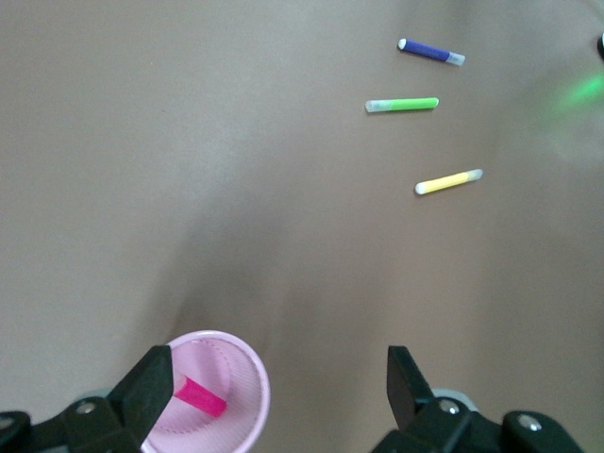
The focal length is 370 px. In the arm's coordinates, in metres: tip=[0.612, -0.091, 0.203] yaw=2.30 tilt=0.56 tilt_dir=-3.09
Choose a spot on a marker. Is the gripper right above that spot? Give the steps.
Marker: at (200, 397)
Where the gripper would land: (215, 365)
Offset right in the image ≈ -0.019 m
Offset up in the image ≈ -0.022 m
Image right, in the arm's axes = (cos(yaw), sin(yaw)) = (cos(2.30), sin(2.30)) = (-0.666, 0.746)
Image up, in the arm's axes = (-sin(yaw), cos(yaw)) = (-0.746, -0.666)
Move = offset right · image right + offset up · image up = -0.019 · (-0.666, 0.746) + (-0.022) · (-0.746, -0.666) = (0.029, 0.000) m
Target = tip + move = (0.612, -0.091) + (0.029, 0.000) = (0.641, -0.091) m
Length of the move = √(0.029² + 0.000²) = 0.029 m
Lined up (within 0.02 m)? 0.029 ≥ 0.02, so no
